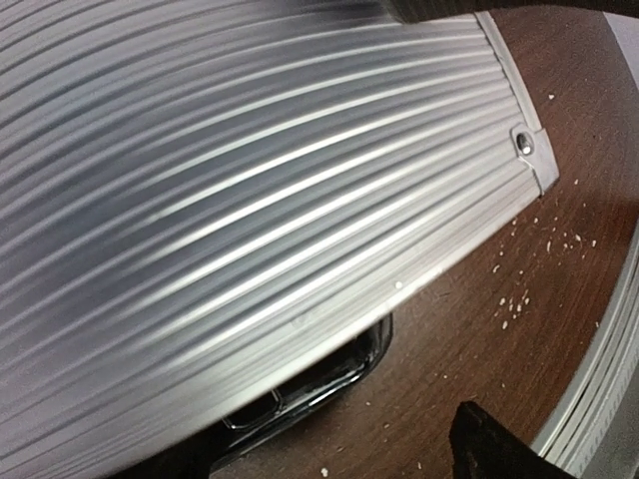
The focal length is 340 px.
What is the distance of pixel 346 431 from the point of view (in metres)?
0.121

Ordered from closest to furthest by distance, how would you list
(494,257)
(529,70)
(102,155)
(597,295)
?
(102,155) < (494,257) < (529,70) < (597,295)

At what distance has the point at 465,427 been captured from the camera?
82mm

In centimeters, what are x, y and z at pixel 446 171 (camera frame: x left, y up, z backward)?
(-2.3, 1.5, -6.1)

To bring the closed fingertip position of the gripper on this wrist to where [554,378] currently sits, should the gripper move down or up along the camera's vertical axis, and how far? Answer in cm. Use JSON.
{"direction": "down", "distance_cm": 3.6}

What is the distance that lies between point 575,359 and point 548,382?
42 mm

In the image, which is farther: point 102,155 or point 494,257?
point 494,257

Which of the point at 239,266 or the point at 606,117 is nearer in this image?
the point at 239,266

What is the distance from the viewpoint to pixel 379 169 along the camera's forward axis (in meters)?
0.054

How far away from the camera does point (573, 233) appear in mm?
193

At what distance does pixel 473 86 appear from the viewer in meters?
0.066

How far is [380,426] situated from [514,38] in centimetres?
25.1

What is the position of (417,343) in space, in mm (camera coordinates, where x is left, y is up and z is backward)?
(-38, -40, -135)

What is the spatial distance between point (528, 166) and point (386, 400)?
104mm

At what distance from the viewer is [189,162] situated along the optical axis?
4.2cm

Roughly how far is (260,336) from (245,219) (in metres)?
0.017

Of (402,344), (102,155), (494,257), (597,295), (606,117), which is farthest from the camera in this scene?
(606,117)

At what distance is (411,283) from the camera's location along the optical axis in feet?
0.188

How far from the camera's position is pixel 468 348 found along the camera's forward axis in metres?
0.147

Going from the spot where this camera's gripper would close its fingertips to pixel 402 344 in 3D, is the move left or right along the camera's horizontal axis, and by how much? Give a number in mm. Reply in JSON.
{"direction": "right", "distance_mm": 29}

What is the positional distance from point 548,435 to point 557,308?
0.100 metres

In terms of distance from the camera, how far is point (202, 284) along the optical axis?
0.138 feet

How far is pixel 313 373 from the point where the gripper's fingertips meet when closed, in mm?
19

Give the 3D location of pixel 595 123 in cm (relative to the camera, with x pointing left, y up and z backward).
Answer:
(-24.4, 11.6, -22.6)

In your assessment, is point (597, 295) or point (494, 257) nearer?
point (494, 257)

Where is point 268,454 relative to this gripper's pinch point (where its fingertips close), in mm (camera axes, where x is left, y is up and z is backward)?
(24, -24, -15)

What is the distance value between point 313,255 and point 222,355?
0.019 m
